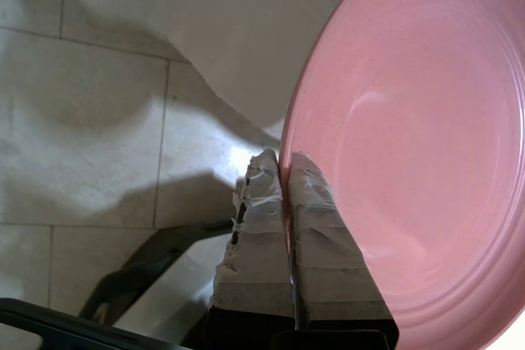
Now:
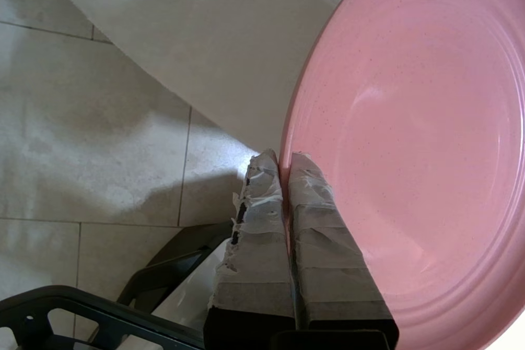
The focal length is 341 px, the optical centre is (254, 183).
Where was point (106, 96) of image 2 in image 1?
[76, 97]
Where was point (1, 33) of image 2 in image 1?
out of view
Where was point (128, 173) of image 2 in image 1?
[100, 174]
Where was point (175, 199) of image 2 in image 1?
[150, 201]
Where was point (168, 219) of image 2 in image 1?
[143, 221]
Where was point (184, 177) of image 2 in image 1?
[159, 178]
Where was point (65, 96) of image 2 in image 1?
[33, 97]
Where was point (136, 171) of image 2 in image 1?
[109, 173]
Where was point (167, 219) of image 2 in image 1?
[143, 220]
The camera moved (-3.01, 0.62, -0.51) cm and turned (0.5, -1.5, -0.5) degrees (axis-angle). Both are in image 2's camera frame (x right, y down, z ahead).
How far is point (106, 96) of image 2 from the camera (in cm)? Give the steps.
In image 1: (76, 97)
Lens distortion: small
With the camera's turn undone = (76, 97) rotated by (-0.5, 1.5, 0.5) degrees = (88, 100)
Disparity in x = 88 - 106 = -18 px
Pixels from centre = 88 - 254 = -166 px
Depth = (focal length * move right - pixels from centre * move ahead) / disparity = (341 * (-3.01) - (-166) * (-0.51)) / (-18) = (-1026.41 - 84.66) / (-18) = -1111.07 / (-18) = 61.7 cm
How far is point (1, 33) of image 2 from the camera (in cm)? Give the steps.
In image 1: out of view, so can't triangulate
Depth by eye ≈ 55.4 cm
